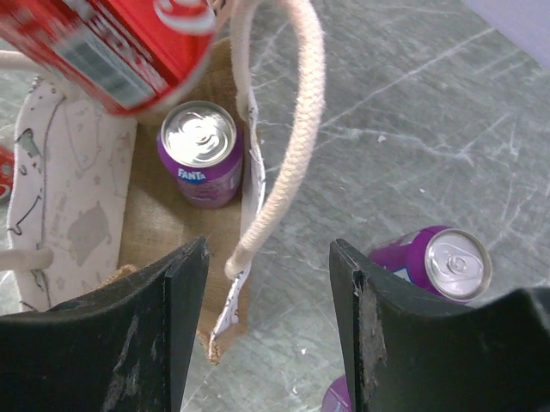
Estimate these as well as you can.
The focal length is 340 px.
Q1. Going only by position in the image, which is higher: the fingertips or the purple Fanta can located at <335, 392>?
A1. the fingertips

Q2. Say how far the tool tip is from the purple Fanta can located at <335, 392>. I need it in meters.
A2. about 0.225 m

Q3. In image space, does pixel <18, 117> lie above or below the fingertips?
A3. above

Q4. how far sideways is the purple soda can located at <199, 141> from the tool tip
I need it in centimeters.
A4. left 5.7 cm

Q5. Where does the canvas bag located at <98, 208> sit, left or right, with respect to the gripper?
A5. left

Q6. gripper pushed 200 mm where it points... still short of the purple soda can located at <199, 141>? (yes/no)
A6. no

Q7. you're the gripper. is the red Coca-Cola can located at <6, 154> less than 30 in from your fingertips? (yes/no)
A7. yes

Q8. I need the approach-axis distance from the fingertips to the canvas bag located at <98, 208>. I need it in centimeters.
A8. about 9.9 cm

